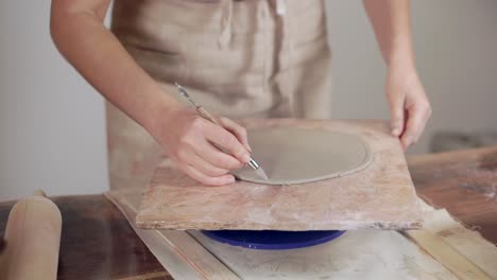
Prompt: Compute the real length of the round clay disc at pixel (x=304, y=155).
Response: 176 millimeters

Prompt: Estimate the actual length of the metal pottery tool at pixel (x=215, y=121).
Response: 164 millimeters

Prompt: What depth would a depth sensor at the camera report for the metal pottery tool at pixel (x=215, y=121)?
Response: 1191 millimeters

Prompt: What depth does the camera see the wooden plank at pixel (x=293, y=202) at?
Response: 1117 millimeters

